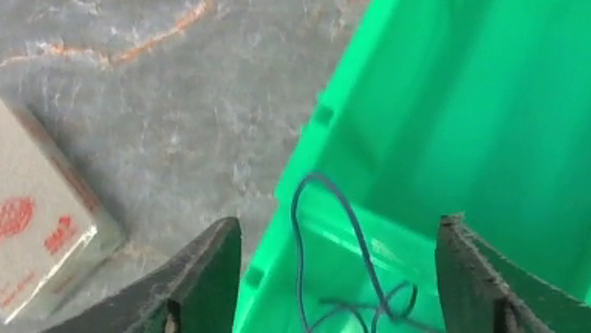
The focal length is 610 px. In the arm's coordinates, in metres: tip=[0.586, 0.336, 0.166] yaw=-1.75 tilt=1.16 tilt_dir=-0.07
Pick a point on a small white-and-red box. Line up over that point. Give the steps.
Small white-and-red box: pixel (30, 230)
Spot straight below the gripper: (380, 259)
Gap right in the picture ≈ -0.194 m
Gap up in the picture ≈ 0.028 m
Picture right, in the arm's axes = (cos(yaw), sin(yaw)) = (cos(-1.75), sin(-1.75)) = (-0.178, -0.984)
Picture up, in the arm's axes = (-sin(yaw), cos(yaw)) = (0.984, -0.178)
Move = gap right × picture right + gap up × picture up = -0.194 × (-0.178, -0.984) + 0.028 × (0.984, -0.178) = (0.062, 0.186) m
Target = tip + move = (0.586, 0.336) + (0.062, 0.186) = (0.648, 0.522) m
Distance to move = √(0.062² + 0.186²) = 0.196 m
Already lined up (within 0.02 m)? 0.196 ≥ 0.02, so no
